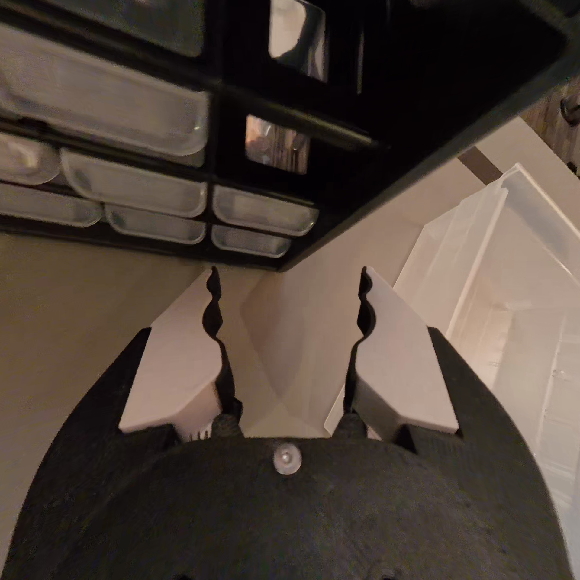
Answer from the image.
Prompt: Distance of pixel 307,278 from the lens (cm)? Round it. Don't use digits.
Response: Twenty-four centimetres.

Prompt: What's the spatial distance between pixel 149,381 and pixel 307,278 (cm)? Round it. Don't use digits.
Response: Nineteen centimetres.

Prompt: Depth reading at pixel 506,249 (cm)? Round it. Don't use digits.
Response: Twenty-eight centimetres.

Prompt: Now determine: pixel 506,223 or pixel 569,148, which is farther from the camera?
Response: Pixel 569,148.

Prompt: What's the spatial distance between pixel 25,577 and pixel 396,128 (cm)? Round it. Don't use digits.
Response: Thirteen centimetres.

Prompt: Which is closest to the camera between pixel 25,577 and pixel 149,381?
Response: Pixel 25,577.

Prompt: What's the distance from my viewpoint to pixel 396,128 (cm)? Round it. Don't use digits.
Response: Eight centimetres.

